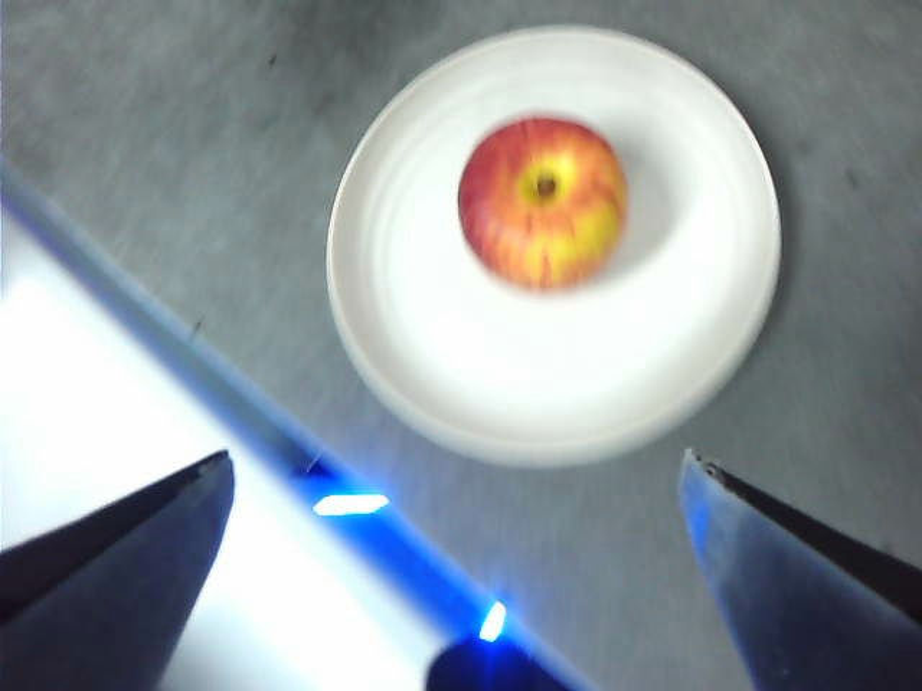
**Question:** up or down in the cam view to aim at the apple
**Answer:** Up.

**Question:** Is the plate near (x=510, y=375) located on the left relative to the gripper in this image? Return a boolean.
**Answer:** False

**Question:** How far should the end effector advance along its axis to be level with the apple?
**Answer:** 0.138 m.

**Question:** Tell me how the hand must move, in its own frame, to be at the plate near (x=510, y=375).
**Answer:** 0.018 m to the right, 0.051 m down and 0.163 m forward.

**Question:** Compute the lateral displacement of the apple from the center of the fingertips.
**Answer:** 0.027 m to the right.

